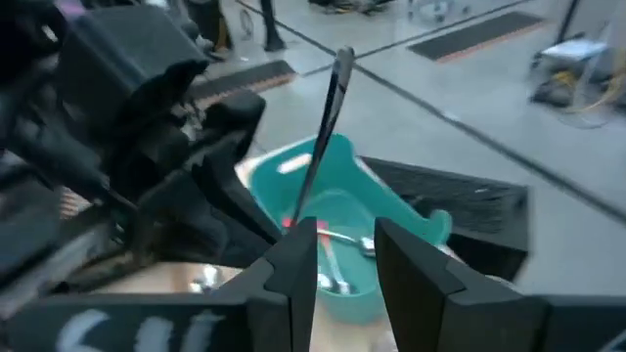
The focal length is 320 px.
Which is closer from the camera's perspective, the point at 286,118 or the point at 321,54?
the point at 286,118

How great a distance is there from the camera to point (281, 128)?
7.502 feet

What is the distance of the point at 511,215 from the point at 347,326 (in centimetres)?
63.9

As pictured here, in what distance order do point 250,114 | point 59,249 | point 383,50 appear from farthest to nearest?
point 383,50 > point 250,114 > point 59,249

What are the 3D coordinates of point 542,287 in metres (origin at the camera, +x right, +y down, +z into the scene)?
(0.888, 0.436, 1.234)

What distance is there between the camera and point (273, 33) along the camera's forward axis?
3.346 m

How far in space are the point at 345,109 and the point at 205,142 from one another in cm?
230.5

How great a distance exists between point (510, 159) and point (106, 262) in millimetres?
1947

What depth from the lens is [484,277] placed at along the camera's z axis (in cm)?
6.4

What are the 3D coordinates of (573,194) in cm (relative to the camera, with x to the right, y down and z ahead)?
(128.0, 8.2, 156.0)

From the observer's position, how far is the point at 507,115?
83.40 inches

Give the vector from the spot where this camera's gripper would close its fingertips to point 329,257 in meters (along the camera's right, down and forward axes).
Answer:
(0.008, 0.106, 0.382)

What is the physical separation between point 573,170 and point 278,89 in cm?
215.7

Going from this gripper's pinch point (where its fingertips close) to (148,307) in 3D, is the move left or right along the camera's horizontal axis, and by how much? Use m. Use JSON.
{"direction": "left", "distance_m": 0.030}

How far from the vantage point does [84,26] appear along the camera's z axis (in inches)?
4.84

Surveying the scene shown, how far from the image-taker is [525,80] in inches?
95.62

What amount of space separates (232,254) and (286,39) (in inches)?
154.39

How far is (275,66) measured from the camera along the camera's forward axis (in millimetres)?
3115

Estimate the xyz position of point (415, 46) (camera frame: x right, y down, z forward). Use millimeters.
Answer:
(977, -1310, 3140)

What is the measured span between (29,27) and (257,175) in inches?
14.30

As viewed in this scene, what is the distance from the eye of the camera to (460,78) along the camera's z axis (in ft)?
8.433

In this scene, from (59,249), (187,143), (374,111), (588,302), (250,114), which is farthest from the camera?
(374,111)

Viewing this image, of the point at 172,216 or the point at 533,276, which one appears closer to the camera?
the point at 172,216

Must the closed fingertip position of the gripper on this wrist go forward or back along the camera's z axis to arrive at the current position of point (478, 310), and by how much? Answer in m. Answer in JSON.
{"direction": "back", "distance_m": 0.062}

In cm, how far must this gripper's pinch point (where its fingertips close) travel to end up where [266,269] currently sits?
4.6

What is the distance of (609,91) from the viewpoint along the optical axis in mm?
2091

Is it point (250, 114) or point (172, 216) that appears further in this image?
point (250, 114)
